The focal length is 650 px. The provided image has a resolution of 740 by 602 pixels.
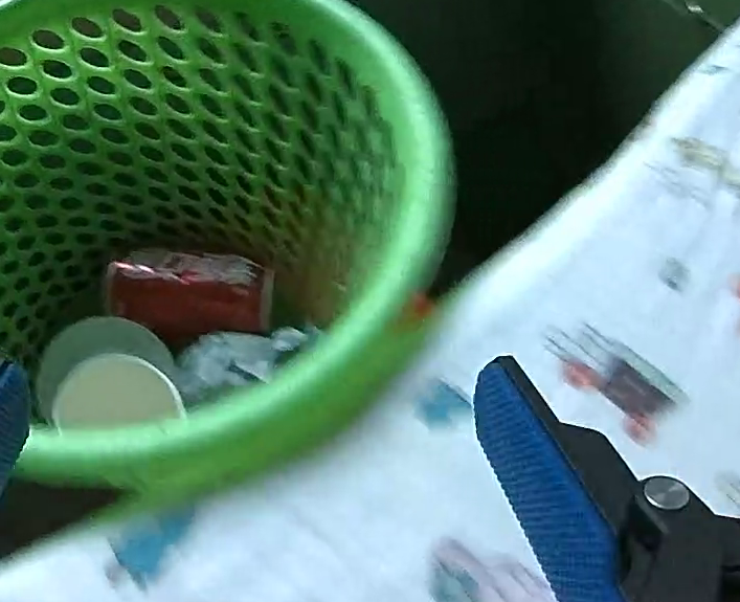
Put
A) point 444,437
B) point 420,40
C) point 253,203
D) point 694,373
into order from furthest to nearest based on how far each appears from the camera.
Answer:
point 420,40 → point 253,203 → point 694,373 → point 444,437

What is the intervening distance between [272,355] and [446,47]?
44.8 cm

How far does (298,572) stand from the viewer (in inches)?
6.87

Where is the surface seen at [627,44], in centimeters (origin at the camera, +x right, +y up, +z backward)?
(31.3, 28.1, -67.0)

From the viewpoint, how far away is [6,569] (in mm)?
163

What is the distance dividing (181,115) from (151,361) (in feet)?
0.53

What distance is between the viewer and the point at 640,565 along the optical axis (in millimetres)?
76

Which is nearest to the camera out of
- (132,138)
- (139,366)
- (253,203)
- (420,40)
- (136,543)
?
(136,543)

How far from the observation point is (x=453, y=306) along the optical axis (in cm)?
23.0

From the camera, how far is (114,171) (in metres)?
0.39

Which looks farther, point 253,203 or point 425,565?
point 253,203

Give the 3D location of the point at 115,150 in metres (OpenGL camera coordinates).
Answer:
(-0.160, 0.093, -0.376)

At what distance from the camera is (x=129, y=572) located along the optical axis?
0.17 meters

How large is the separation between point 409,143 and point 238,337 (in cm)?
19.2

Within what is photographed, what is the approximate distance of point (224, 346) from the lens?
1.260ft

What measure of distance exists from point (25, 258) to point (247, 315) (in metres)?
0.15

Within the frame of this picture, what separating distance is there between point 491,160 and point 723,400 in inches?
28.85

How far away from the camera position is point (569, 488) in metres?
0.09

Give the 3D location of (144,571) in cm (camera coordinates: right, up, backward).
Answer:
(-6.1, -8.1, -16.8)

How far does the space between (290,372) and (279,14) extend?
0.20m

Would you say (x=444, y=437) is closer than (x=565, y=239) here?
Yes

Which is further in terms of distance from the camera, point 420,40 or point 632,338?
point 420,40

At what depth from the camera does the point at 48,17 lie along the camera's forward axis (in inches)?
11.42
